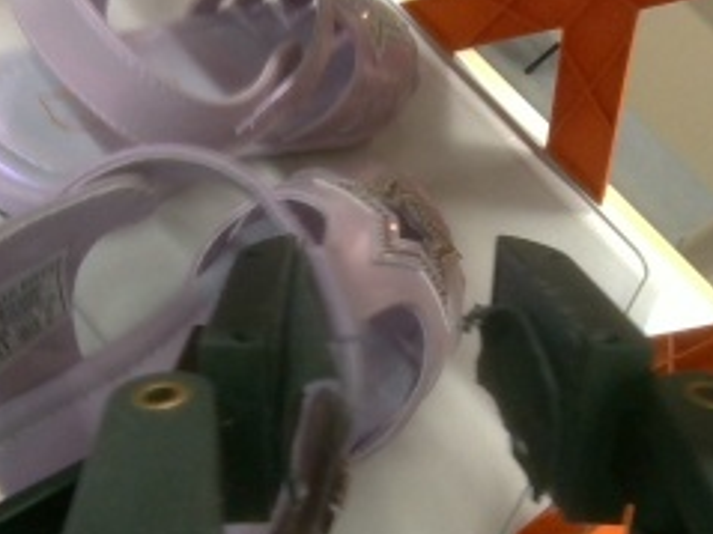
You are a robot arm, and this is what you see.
Query: What's the as-the-crow-flies distance from pixel [580, 22] to pixel [207, 448]? Give it in cm.
Result: 29.5
Query: Distance of pixel [484, 496] from camera < 50 centimeters?
Result: Yes.
Query: depth of pixel [445, 102]
Give it in cm.
Result: 31.1
Query: Estimate the camera's range to pixel [96, 353]. Give it in cm.
Result: 13.7
Query: Is it the case that pixel [601, 451] lies farther from the camera than pixel [580, 22]?
Result: No.
Query: Pixel [114, 61] — depth? Give it in cm.
Result: 12.8
Query: What's the distance to pixel [207, 448] from the camera position? Give it in cm.
Result: 6.1
